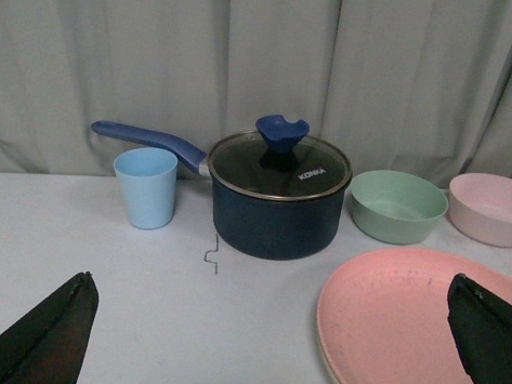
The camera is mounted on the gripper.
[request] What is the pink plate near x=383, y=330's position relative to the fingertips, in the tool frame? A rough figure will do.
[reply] Right by 6 in / down by 10 in / forward by 8 in.
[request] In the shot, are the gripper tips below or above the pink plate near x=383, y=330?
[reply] Above.
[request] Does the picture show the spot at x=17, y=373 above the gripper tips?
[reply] No.
